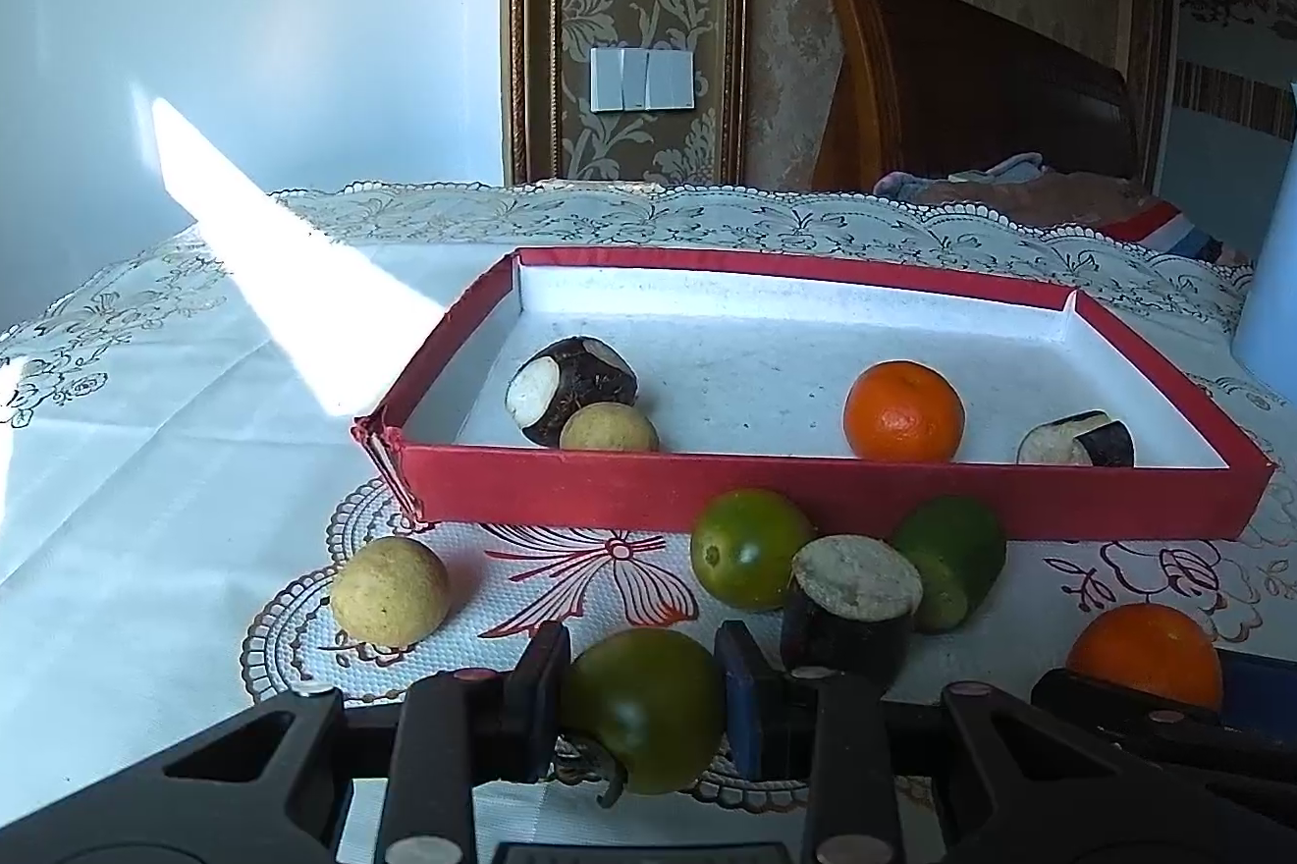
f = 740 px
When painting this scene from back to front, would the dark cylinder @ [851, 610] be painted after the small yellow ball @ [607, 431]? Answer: yes
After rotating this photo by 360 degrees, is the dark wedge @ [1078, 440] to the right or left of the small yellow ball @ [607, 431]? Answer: right
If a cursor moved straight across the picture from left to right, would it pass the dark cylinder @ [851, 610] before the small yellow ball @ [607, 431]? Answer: no
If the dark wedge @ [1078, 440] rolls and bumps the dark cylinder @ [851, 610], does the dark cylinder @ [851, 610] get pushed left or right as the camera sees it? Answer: left
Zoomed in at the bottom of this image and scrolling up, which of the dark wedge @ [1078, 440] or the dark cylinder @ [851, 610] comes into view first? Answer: the dark cylinder
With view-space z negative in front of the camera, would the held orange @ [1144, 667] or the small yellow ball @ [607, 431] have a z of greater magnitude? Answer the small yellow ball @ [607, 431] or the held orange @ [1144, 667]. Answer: the small yellow ball
